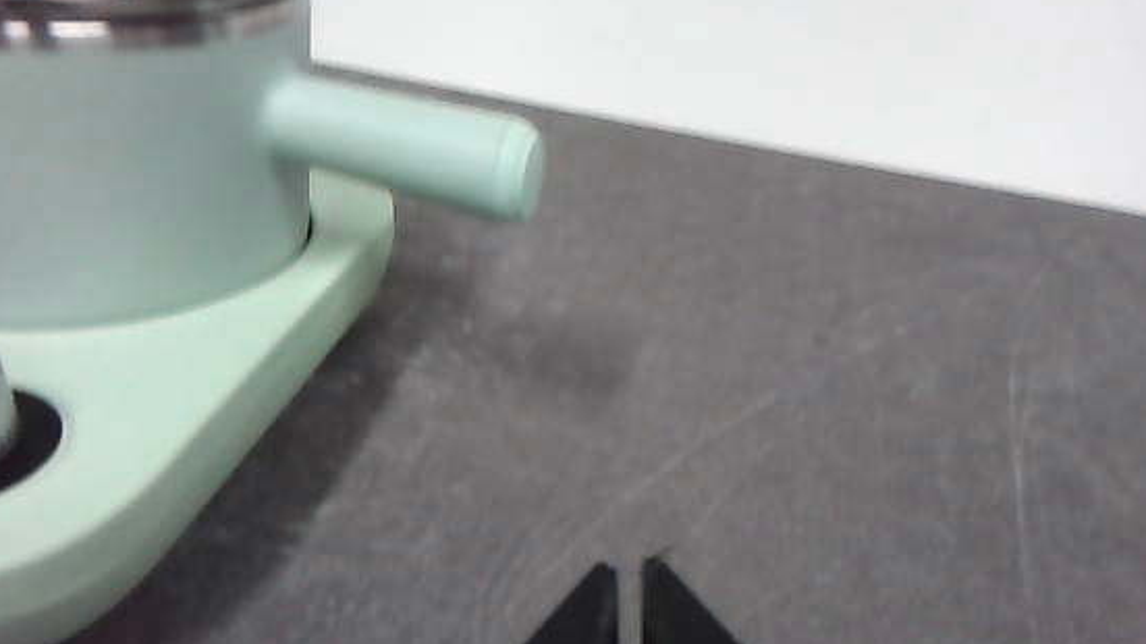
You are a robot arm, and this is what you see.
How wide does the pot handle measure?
3.0 centimetres.
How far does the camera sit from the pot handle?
28.1 centimetres.
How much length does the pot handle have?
8.6 centimetres.
